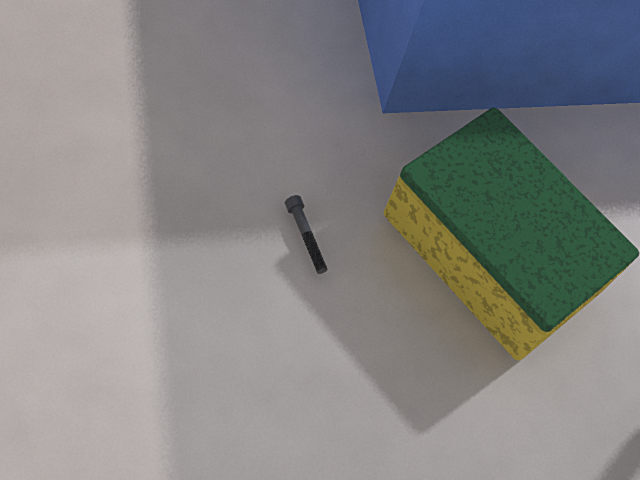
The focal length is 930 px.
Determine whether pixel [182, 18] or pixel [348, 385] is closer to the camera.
pixel [348, 385]
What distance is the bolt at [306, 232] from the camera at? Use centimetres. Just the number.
40.0
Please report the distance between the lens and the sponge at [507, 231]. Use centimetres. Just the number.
37.6
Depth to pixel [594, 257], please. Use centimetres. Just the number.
37.7
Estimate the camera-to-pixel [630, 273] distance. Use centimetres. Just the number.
42.2
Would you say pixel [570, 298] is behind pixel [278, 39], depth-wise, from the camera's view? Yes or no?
no
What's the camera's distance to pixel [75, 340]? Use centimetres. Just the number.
36.9
